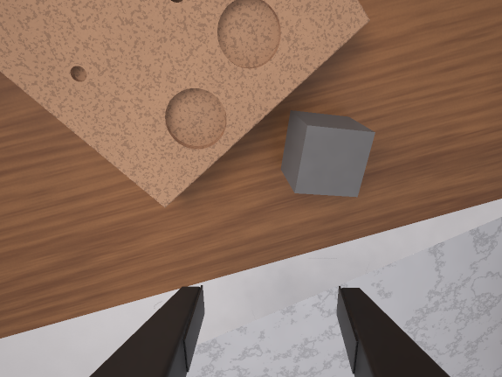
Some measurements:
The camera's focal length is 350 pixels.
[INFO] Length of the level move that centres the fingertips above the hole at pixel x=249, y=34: 81 millimetres
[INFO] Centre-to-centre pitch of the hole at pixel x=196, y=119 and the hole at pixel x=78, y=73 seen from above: 43 millimetres
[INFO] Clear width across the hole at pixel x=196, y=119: 24 millimetres
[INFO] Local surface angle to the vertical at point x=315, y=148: 90°
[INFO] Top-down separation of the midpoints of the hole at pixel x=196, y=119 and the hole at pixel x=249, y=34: 37 millimetres
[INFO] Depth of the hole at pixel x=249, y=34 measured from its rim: 4 millimetres
